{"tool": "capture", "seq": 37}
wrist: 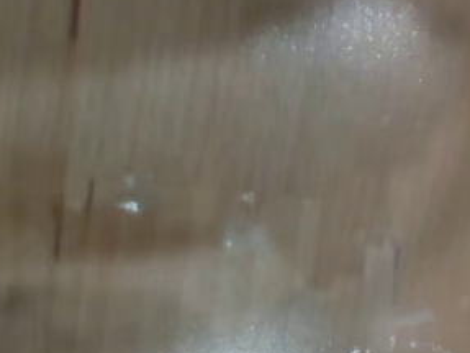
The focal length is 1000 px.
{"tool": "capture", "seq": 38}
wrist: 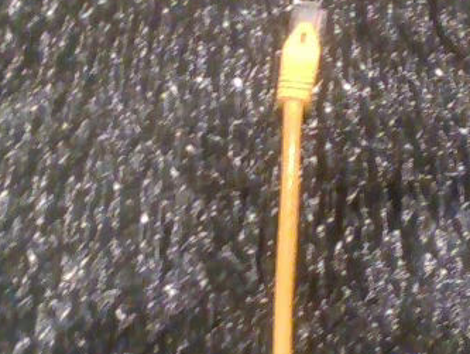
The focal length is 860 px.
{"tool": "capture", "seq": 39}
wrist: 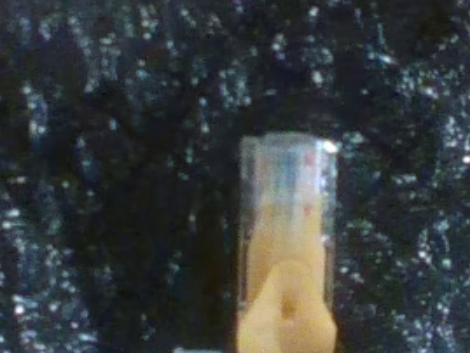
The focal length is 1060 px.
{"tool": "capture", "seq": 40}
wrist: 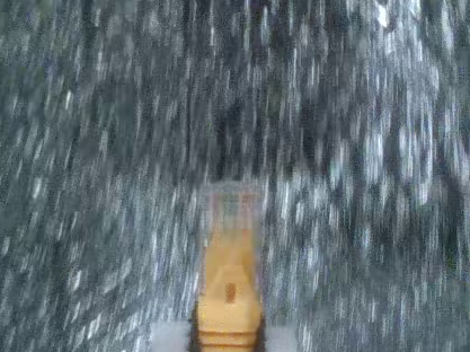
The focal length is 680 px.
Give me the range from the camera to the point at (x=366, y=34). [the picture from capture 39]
~5.2 inches
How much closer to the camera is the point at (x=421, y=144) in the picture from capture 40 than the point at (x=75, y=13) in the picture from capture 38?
2.5 inches
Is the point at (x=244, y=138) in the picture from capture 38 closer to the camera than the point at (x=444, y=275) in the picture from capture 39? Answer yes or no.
no
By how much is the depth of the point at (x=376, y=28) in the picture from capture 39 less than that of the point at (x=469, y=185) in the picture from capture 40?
4.7 inches
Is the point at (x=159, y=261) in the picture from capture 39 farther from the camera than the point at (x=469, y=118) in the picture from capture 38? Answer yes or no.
no
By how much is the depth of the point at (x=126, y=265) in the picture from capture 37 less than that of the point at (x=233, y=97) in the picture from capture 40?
2.9 inches
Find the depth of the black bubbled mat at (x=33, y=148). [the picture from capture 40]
~9.4 inches
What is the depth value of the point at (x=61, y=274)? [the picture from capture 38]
~11.4 inches
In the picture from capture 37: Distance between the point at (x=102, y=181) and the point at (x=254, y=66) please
~1.2 inches
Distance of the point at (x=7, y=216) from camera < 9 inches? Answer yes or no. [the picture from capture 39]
yes
